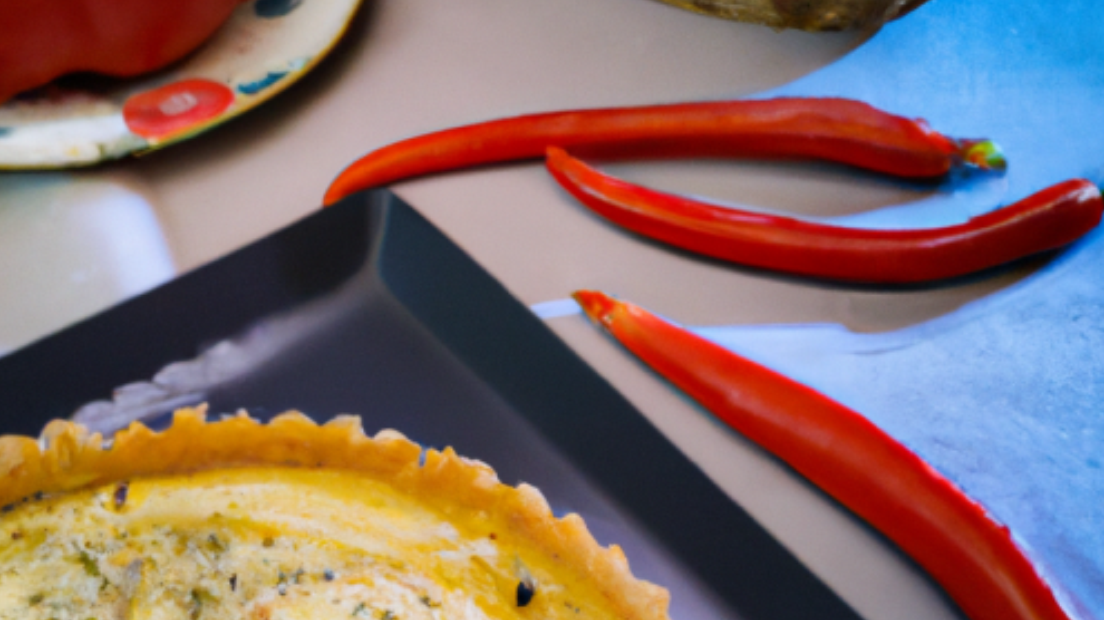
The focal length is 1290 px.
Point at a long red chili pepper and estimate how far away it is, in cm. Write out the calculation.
Position in the image: (685, 139)
Endpoints: (331, 186), (993, 146)
Span in the image = √((993 − 331)² + (186 − 146)²) = 663 px
Real span ≈ 13.0 cm
Depth = focal length × real span ÷ span in the image = 1290 × 13.0 ÷ 663 = 25.3 cm
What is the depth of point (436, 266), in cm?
23.7
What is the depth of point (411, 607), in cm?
18.6
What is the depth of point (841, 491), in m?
0.216
